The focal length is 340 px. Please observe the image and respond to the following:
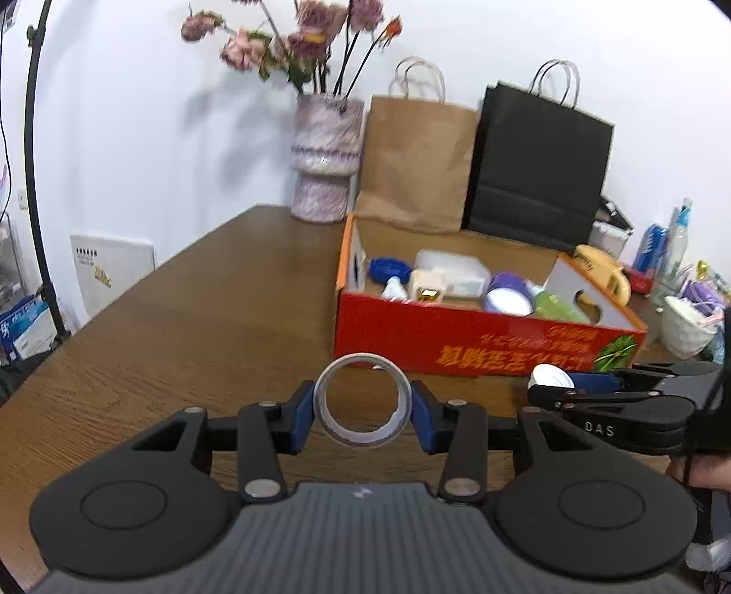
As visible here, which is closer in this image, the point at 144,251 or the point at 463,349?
the point at 463,349

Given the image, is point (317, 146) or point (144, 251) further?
point (144, 251)

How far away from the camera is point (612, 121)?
52.7 cm

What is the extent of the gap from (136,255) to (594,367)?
1083mm

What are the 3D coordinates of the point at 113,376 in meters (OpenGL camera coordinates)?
(-0.208, -0.060, -0.222)

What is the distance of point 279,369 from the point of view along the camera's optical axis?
271 mm

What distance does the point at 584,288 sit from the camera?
0.40 metres

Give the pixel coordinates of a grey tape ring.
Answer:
(361, 400)

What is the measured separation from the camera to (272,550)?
0.04 m

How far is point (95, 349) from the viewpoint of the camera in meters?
0.24

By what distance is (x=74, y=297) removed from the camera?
969 mm

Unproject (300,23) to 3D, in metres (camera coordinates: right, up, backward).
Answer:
(-0.094, 0.417, -0.370)

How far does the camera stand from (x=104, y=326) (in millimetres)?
271

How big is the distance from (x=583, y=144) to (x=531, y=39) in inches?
10.26

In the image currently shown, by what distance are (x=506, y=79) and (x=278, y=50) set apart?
0.45 metres

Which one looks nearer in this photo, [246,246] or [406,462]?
[406,462]

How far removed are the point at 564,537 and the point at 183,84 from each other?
927mm

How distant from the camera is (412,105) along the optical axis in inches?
21.95
